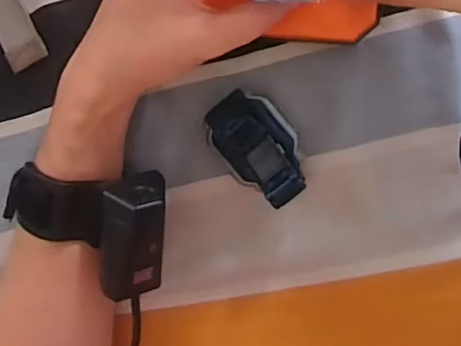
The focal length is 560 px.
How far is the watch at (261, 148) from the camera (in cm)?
30.5
